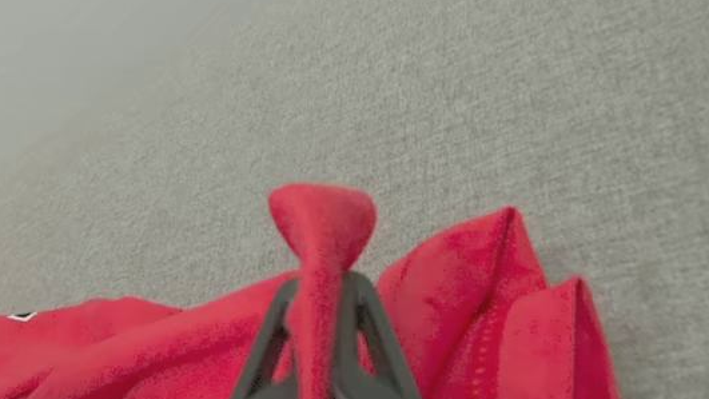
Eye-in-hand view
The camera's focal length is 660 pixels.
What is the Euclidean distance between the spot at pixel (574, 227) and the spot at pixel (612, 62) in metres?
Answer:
0.053m
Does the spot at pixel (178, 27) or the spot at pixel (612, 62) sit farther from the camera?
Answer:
the spot at pixel (178, 27)
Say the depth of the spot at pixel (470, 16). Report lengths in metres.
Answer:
0.230m
